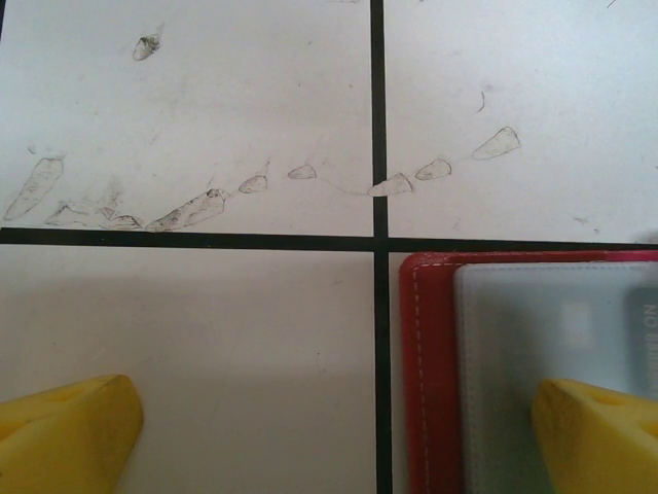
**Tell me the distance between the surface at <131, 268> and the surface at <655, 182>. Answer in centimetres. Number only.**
14.9

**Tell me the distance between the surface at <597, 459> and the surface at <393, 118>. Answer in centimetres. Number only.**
8.9

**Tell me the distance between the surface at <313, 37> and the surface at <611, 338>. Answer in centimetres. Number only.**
11.1

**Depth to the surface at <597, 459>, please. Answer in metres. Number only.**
0.073

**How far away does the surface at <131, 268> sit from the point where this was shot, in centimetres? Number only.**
9.8

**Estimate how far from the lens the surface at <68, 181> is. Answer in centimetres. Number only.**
9.9

